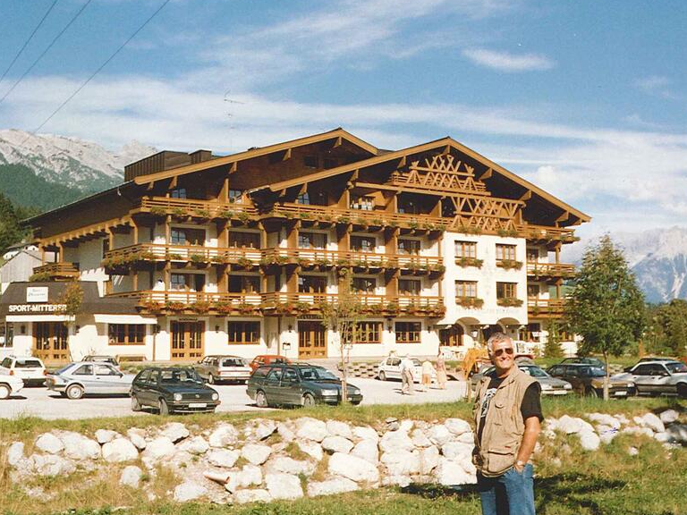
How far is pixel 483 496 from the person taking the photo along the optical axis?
28.8 feet

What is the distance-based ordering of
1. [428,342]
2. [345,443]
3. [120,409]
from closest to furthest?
[345,443] → [120,409] → [428,342]

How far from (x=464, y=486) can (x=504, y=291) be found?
48547 millimetres

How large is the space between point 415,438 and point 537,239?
45428 millimetres

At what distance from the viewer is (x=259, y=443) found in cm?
2230

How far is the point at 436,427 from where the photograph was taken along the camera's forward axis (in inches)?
979

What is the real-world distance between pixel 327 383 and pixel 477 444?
70.5 feet

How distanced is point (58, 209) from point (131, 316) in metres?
15.3

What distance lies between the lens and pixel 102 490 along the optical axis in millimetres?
19155

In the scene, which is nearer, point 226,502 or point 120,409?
point 226,502

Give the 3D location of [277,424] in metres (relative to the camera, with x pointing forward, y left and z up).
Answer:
(23.00, 1.71, -4.36)

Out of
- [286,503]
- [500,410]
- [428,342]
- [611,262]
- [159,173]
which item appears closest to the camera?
[500,410]

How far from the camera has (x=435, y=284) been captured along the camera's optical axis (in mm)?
63844

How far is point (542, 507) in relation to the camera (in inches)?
606

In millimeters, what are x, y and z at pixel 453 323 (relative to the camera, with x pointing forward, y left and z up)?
(63451, -7960, -4775)

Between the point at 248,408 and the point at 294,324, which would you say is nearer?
the point at 248,408

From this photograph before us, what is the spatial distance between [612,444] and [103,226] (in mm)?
41302

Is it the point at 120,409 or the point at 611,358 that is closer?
the point at 120,409

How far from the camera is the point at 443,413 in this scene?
83.7 feet

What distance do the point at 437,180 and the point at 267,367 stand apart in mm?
33466

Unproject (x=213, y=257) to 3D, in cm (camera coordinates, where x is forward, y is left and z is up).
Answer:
(5459, 803, -3)

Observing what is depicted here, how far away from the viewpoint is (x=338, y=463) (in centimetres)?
2225

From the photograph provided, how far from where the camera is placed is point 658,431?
2709 centimetres
